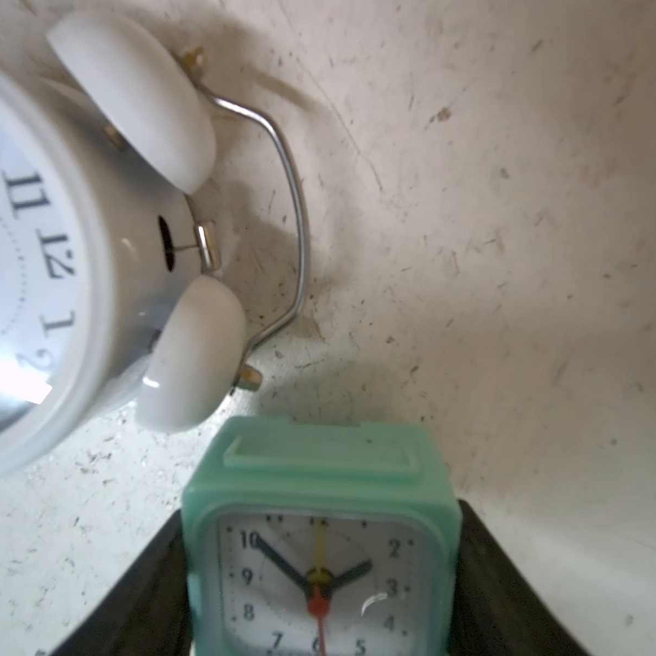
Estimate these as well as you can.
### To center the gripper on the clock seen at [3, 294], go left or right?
left

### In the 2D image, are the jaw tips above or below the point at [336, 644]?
above

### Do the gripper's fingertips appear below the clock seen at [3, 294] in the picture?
yes

